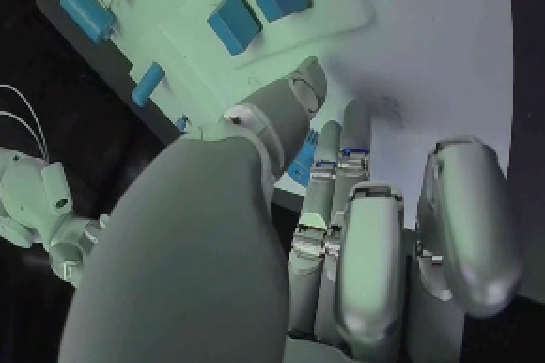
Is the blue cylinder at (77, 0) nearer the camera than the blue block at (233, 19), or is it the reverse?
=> the blue block
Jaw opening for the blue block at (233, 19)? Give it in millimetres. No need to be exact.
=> 19mm
